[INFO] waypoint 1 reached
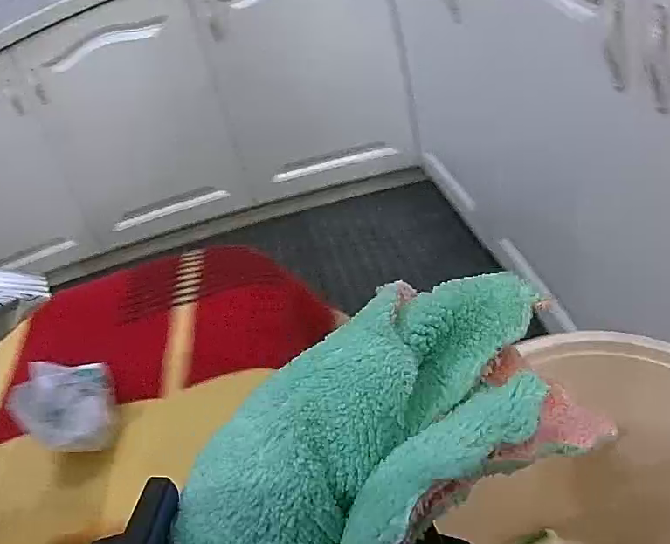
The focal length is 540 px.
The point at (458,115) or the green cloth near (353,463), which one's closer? The green cloth near (353,463).
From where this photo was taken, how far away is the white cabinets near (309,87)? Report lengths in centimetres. 130.9 centimetres.
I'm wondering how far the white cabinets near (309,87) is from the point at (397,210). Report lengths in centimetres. 38.5 centimetres.
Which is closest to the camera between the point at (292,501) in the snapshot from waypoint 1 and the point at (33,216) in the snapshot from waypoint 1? The point at (292,501) in the snapshot from waypoint 1.
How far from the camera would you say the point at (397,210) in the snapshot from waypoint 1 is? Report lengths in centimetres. 139.6 centimetres.
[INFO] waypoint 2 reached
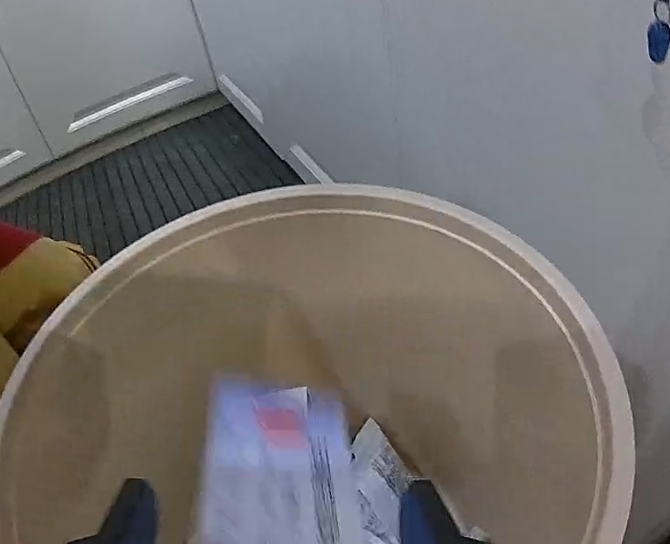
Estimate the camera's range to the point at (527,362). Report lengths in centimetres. 24.1 centimetres.
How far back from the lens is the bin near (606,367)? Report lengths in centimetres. 18.5 centimetres.
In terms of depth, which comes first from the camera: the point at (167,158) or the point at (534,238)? The point at (534,238).
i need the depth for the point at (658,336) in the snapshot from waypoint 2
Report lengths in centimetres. 30.1 centimetres.
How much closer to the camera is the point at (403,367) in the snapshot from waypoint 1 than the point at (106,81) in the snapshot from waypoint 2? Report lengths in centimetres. 110.0 centimetres.
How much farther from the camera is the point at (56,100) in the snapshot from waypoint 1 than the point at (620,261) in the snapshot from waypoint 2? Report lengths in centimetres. 86.1 centimetres.
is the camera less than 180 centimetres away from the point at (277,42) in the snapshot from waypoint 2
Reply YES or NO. YES.
